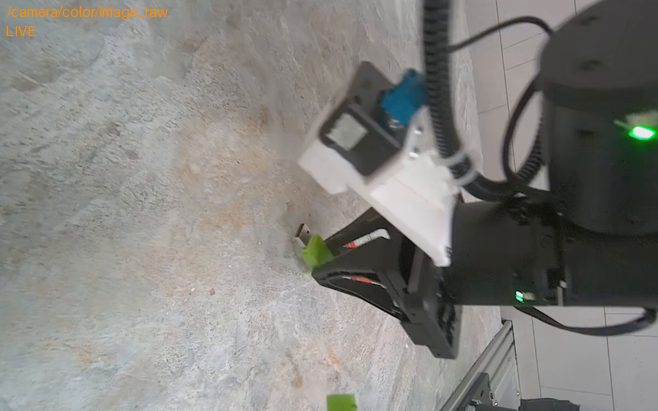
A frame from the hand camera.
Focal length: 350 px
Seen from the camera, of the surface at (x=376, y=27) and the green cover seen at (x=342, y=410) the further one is the surface at (x=376, y=27).
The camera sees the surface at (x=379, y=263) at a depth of 0.20 metres.
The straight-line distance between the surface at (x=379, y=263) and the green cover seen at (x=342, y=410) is 0.11 metres.
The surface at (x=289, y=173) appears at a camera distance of 0.27 metres.
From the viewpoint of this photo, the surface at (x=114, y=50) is 0.19 metres away.
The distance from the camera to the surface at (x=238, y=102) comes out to 0.24 metres.
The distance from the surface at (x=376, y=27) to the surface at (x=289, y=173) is 0.22 metres.
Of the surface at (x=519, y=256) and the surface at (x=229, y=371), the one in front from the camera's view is the surface at (x=519, y=256).
